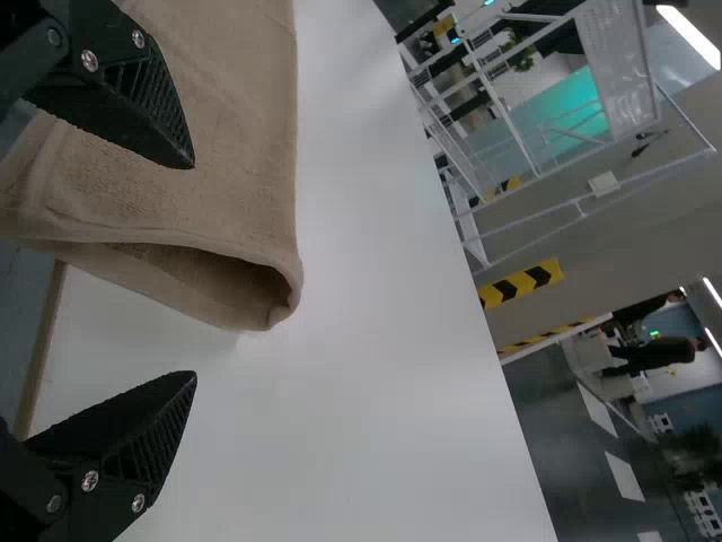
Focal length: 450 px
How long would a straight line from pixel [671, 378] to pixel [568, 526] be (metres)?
Roughly 7.499 m in a straight line.
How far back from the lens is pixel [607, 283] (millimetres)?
About 2465 mm.
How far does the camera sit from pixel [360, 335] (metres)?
It's about 0.386 m away.
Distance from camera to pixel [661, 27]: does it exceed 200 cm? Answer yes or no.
yes
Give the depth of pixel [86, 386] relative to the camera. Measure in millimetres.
Around 183 mm.
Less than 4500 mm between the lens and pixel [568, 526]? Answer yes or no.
yes
